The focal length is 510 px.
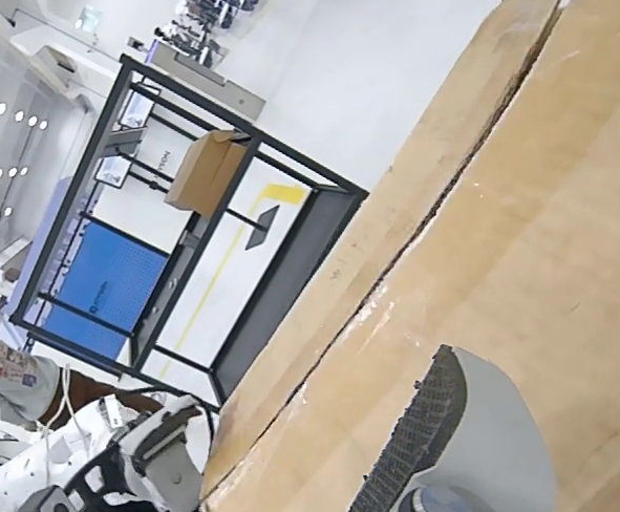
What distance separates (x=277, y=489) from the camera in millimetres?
268

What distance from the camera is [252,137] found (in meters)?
1.389

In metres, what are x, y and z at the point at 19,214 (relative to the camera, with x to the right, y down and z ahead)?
(-3.517, -0.584, 5.635)

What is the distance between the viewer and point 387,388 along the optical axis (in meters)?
0.233

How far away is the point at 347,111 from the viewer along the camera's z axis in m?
2.754

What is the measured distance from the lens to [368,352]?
0.262 metres

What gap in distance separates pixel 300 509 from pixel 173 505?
0.158 m

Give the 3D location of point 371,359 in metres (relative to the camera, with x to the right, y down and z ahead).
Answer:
(0.028, 0.050, 0.256)

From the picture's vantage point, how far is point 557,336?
0.189m

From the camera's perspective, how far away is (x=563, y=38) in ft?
0.830

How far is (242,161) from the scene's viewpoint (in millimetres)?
1384

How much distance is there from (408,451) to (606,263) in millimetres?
123

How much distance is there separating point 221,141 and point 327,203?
39.3cm

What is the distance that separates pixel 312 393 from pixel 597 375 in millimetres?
147

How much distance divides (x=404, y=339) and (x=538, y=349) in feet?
0.204

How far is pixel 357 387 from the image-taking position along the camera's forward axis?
0.837ft

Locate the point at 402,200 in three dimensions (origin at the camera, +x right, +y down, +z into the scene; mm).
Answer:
(50, -31, 323)

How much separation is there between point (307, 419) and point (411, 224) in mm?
119
